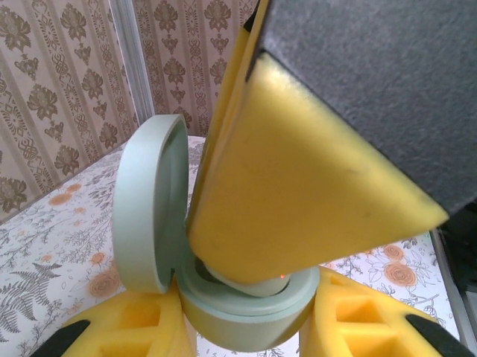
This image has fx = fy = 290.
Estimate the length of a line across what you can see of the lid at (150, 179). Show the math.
Real span: about 4.2 cm
Edge pixels: (146, 291), (153, 116)
Span in pixels = sqrt((153 - 146)^2 + (291 - 116)^2) = 175 px
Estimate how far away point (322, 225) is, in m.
0.043
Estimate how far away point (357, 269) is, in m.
0.397
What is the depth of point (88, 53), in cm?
68.1
